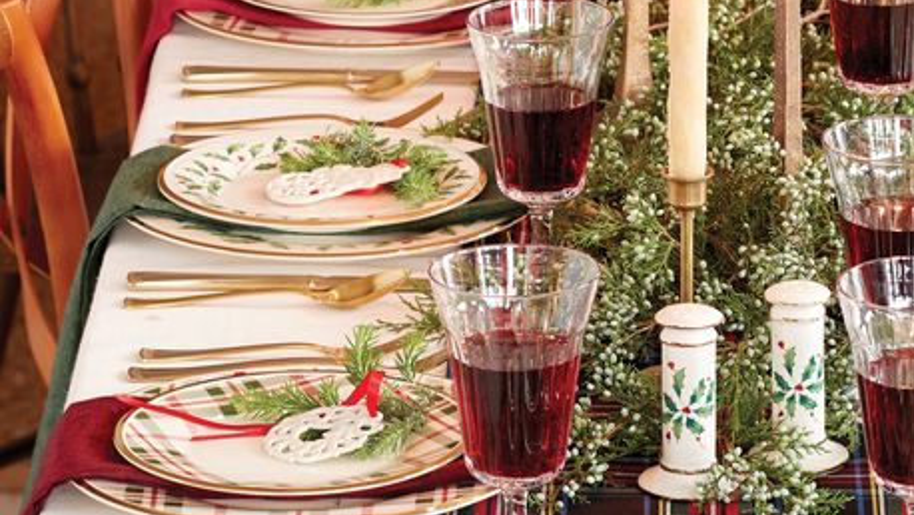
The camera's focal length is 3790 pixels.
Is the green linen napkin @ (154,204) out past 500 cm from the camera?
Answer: no
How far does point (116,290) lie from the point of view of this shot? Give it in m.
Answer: 2.431 m
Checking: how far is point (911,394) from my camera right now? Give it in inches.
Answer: 80.6 in
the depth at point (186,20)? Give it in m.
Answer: 2.923 m
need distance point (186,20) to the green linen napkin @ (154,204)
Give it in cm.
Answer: 43.0 cm
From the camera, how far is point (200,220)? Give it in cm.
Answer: 251.5 cm
